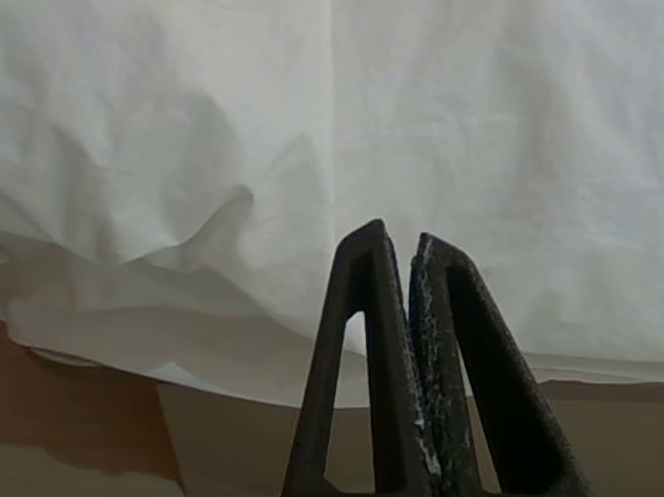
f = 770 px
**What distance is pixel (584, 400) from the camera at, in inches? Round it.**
about 25 inches

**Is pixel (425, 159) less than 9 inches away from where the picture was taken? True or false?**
false

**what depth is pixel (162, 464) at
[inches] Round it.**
about 33 inches

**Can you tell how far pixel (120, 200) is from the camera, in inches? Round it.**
about 15 inches

